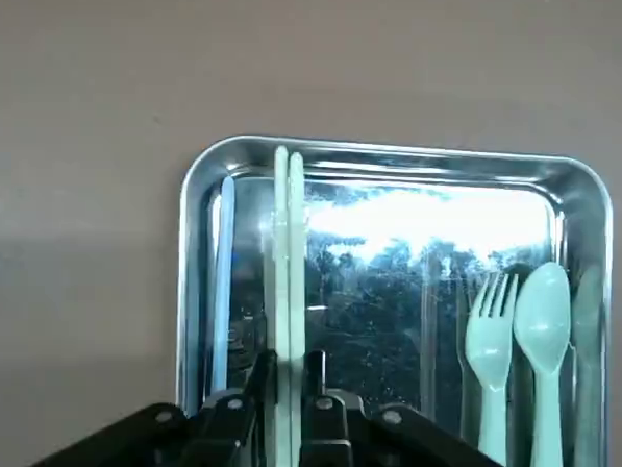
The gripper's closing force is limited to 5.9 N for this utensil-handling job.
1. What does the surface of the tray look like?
Shiny, reflective metal
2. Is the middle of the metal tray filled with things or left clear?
The middle of the tray is left clear.
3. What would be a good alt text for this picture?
A black robot gripper holds pale green sticks over a shiny metal tray with a fork and spoon on its right side.
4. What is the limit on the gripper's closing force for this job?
The closing force is limited to 5.9 N.
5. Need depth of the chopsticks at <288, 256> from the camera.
0.156 metres
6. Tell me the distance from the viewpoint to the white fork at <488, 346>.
0.198 metres
